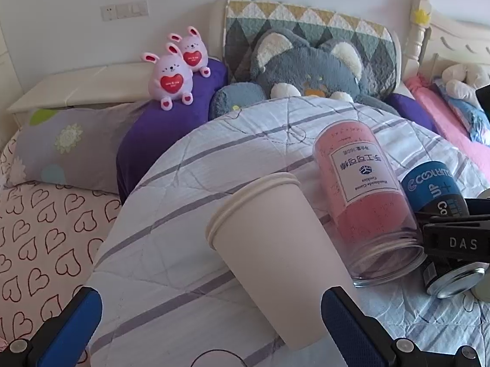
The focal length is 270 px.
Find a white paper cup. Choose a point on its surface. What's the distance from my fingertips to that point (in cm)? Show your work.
Where the fingertips would meet: at (209, 282), depth ≈ 13.1 cm
White paper cup: at (266, 231), depth ≈ 14.0 cm
Forward = object depth − fingertip depth = 14.0 − 13.1 = 0.9 cm
Right of the fingertips ≈ 3.1 cm
Down from the fingertips ≈ -2.5 cm
Distance = √(forward² + right² + down²) = √(0.9² + 3.1² + (-2.5)²) = 4.1 cm
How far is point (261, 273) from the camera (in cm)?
14.0
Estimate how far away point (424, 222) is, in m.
0.155
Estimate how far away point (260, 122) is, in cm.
30.9
